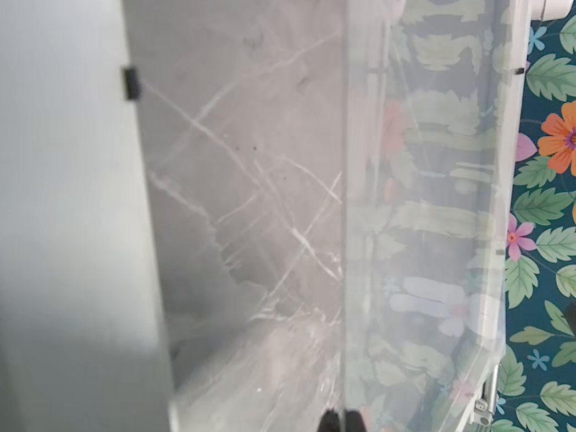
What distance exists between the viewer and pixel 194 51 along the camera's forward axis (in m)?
0.089

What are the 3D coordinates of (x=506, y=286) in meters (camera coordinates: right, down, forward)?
(0.325, 0.099, 0.498)

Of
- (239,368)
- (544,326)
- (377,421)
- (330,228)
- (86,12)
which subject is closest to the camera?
(86,12)

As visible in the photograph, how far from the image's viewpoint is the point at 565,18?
1.322 feet

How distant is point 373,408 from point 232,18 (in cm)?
17.7

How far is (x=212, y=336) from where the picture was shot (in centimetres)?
10.4

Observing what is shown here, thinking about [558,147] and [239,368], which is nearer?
[239,368]

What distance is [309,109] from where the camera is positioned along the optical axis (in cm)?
12.1

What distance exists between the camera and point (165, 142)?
3.40 inches

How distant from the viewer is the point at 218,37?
0.093 metres

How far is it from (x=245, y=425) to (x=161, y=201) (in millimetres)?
73

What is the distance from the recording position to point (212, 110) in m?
0.094

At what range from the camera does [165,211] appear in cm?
8.9

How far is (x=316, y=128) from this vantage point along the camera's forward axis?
125mm

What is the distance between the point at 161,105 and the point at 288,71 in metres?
0.042

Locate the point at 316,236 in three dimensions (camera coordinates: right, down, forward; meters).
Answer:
(0.011, 0.007, 0.133)

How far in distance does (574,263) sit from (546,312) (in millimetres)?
78

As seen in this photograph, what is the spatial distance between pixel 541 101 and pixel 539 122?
24 millimetres

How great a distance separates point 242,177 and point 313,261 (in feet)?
0.146

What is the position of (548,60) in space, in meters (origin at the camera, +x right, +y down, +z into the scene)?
(0.332, -0.186, 0.421)

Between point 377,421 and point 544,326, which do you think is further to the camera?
point 544,326

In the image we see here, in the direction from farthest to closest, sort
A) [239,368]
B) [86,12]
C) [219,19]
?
[239,368], [219,19], [86,12]

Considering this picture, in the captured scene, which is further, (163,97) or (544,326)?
(544,326)
